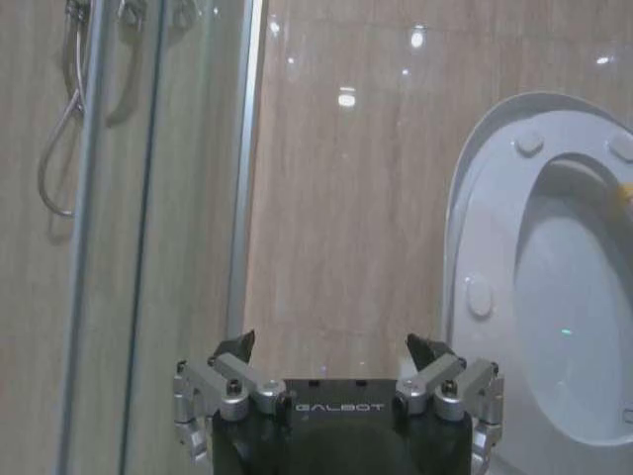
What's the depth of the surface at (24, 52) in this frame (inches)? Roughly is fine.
35 inches
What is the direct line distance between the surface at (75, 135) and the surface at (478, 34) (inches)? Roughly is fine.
42 inches
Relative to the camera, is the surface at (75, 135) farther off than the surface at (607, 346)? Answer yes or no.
Yes
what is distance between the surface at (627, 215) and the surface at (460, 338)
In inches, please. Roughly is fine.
11 inches
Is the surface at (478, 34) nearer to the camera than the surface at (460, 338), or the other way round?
The surface at (460, 338)
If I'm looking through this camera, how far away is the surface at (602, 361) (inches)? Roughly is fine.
18 inches
